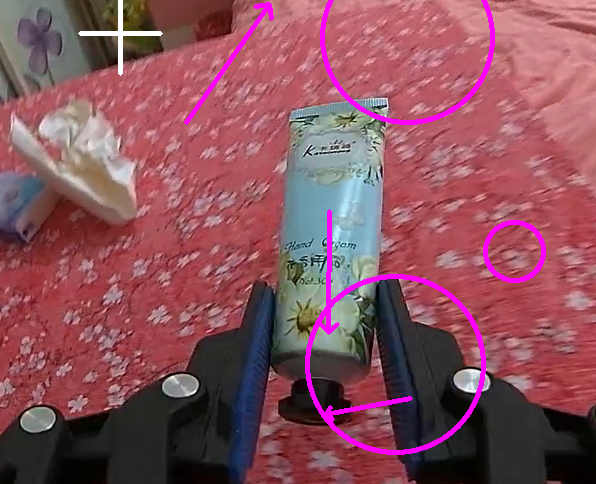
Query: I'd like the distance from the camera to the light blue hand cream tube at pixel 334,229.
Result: 12.1 centimetres from the camera.
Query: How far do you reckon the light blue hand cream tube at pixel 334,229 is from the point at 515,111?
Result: 21.7 centimetres
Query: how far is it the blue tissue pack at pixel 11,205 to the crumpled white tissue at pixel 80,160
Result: I'd say 7.2 centimetres.
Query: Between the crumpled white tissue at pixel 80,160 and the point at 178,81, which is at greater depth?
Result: The farther one is the point at 178,81.
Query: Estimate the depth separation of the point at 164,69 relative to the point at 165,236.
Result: Approximately 16.1 centimetres.
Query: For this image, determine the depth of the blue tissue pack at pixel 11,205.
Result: 28.3 centimetres from the camera.
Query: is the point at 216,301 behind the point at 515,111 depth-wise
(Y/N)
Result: N
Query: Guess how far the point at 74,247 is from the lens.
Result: Maybe 27.3 centimetres.
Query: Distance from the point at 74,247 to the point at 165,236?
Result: About 6.5 centimetres, straight-line.
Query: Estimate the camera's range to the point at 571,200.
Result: Depth: 21.7 centimetres.
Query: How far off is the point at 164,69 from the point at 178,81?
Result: It's about 3.9 centimetres.
